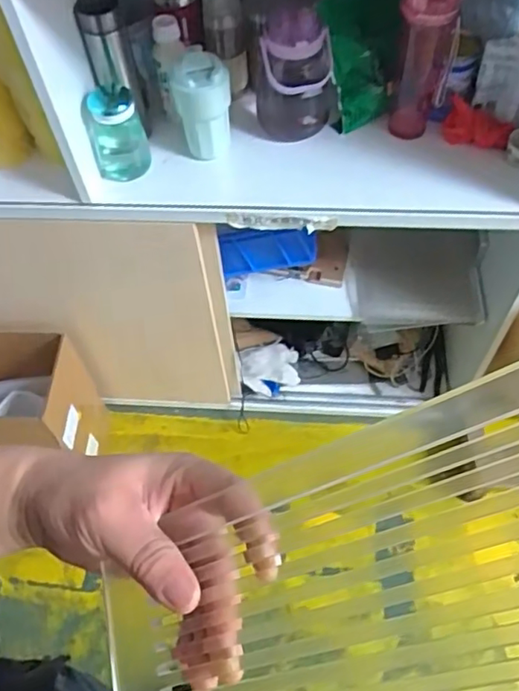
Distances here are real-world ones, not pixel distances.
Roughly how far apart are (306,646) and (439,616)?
1.015 ft

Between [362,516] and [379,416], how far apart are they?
0.773 ft

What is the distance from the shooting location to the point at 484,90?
88.6cm

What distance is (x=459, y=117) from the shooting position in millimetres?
919

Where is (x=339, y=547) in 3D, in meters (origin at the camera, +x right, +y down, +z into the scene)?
(0.187, 0.468, 1.381)

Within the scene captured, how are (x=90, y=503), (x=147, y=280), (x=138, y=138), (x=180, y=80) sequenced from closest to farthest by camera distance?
(x=90, y=503) < (x=180, y=80) < (x=138, y=138) < (x=147, y=280)

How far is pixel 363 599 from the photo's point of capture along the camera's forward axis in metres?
1.329

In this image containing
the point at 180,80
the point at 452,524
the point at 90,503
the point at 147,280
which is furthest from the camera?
the point at 452,524

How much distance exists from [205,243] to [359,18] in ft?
1.363

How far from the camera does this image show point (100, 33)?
80.9 centimetres

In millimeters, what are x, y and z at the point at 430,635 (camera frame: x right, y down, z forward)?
(352, 597, 1228)

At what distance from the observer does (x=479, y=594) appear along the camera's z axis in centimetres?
121.7

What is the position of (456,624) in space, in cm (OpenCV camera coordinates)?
(40.1, 56.9, 121.7)

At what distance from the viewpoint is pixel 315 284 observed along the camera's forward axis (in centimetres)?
121.3

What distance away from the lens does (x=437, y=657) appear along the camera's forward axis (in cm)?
118.5

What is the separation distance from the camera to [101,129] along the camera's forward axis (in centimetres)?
89.3

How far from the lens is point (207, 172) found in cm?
96.1

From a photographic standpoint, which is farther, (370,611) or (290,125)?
(370,611)

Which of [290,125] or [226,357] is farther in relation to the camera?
[226,357]

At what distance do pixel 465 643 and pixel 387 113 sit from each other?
101.6 cm

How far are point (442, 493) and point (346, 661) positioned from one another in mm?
412

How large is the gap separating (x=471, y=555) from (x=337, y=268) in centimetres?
66.3

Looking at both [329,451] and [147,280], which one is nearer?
[147,280]
